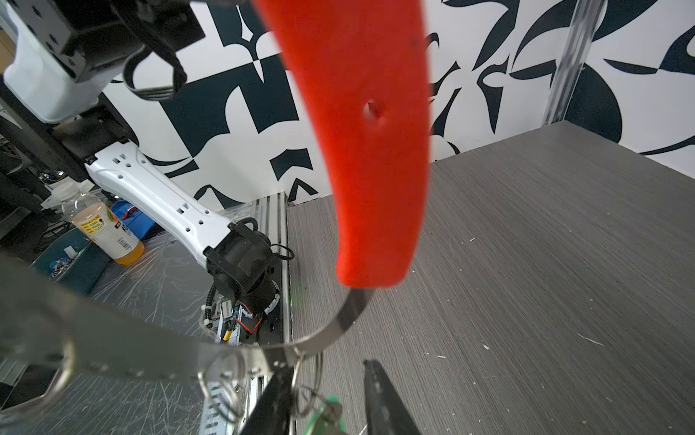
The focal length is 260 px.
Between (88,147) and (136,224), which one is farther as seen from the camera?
(136,224)

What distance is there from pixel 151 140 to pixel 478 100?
2.539ft

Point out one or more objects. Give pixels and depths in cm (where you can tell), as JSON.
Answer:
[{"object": "bottle", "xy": [105, 234], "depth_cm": 53.2}, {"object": "green key", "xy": [324, 423]}, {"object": "small silver ring", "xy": [309, 375]}, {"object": "red curved segment", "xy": [369, 130]}]

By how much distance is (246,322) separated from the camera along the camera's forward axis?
400mm

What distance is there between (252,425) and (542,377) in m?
0.371

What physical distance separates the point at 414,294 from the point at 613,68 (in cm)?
62.2

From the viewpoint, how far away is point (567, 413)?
0.286 meters

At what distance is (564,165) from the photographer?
560 mm

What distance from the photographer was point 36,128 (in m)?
0.275

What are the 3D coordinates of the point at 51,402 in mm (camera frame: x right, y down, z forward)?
(-477, 278, 374)

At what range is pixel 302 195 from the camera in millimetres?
712

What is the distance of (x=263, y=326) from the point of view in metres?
0.406

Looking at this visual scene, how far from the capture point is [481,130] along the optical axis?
2.355ft

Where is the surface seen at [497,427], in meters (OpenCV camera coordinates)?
(0.160, 0.212, 0.285)

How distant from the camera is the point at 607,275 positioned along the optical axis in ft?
1.264

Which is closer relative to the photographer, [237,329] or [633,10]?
[237,329]

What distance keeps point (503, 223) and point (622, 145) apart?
1.197ft

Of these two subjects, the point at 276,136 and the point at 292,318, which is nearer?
the point at 292,318
